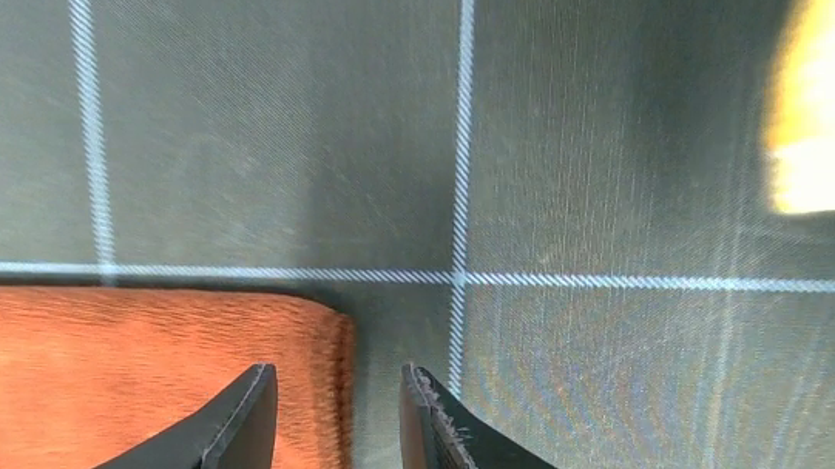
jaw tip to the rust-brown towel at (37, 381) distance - 4.3 in
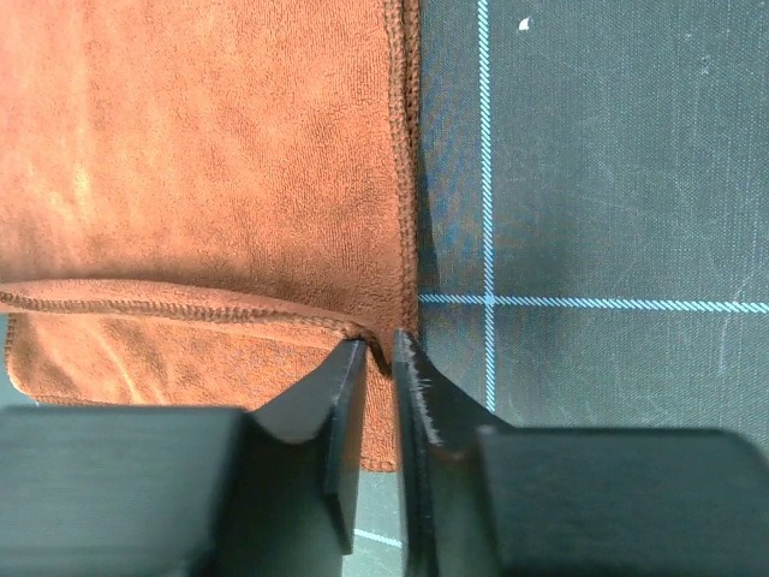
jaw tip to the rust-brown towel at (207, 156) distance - 4.8 in
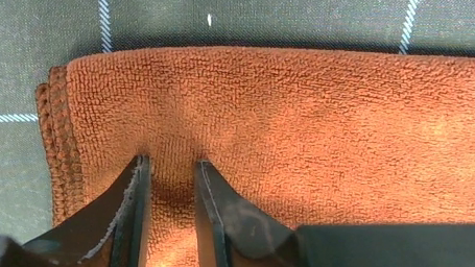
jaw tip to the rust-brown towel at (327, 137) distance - 2.3 in
